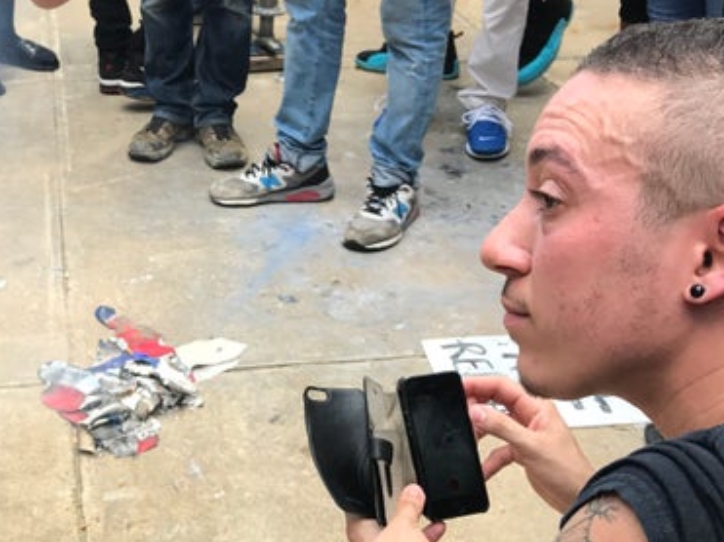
Give me the depth of the gray running shoe seen at <272, 184>. Answer in metres. 3.6
Give me the depth of the smartphone. Answer in metres. 2.0
Give me the depth of the black sneaker seen at <543, 32>. Answer in metres. 4.2
How wide must the gripper open to fit around the gray running shoe seen at <272, 184>? Answer in metres. 0.1
Held next to each other, which is bigger, the smartphone or the gray running shoe seen at <272, 184>? gray running shoe
Quick one: is the smartphone under 0.05 m wide? No.
